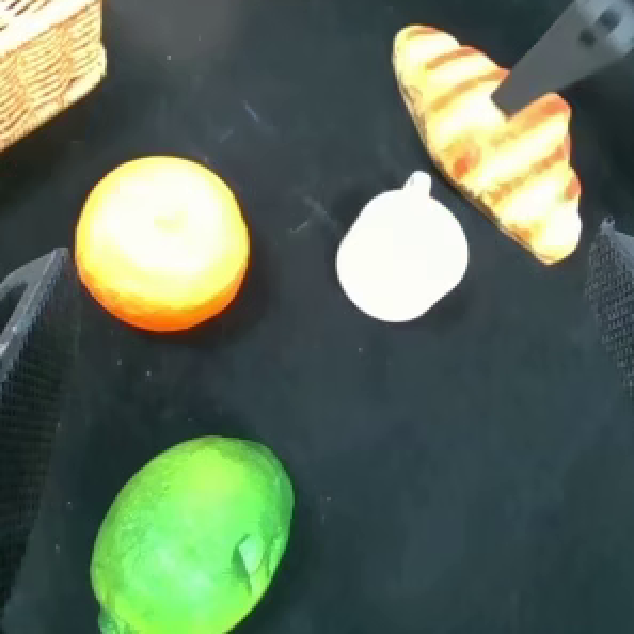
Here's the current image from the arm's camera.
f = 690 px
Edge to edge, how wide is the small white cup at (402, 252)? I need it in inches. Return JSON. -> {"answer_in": 2.4}
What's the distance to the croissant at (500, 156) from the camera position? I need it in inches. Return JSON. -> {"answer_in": 14.0}
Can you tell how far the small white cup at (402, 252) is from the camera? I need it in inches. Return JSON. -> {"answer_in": 12.4}
